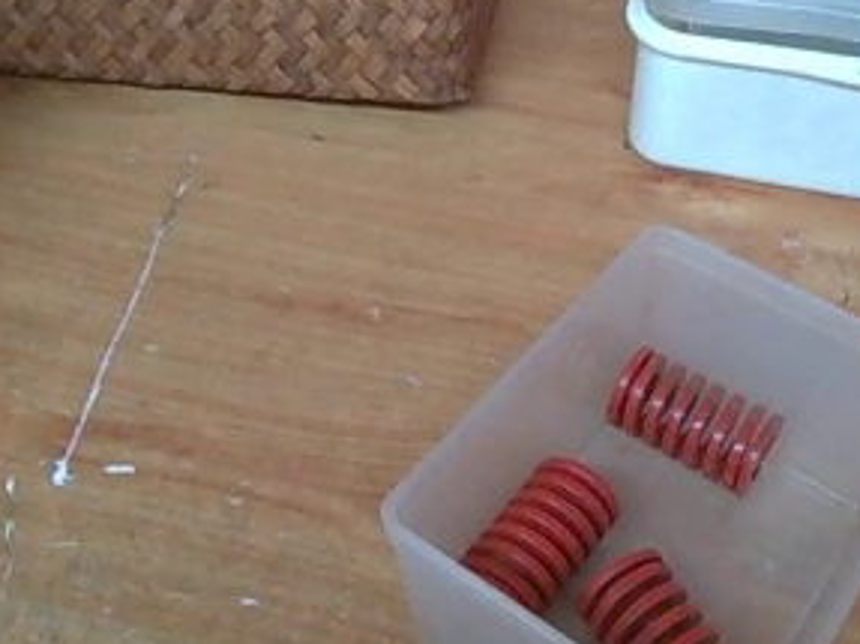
Q: How wide is the smaller red spring seen at (687, 417) from the gripper's point of view? Report lengths in centimeters.
A: 2.7 centimeters
Q: What is the longest measurement of the smaller red spring seen at (687, 417)? Report lengths in centimeters.
A: 5.2 centimeters
Q: Measure the straight-line distance from the translucent plastic bin seen at (774, 561) to the smaller red spring seen at (687, 417). Report lengths in centimeters.
A: 5.2 centimeters
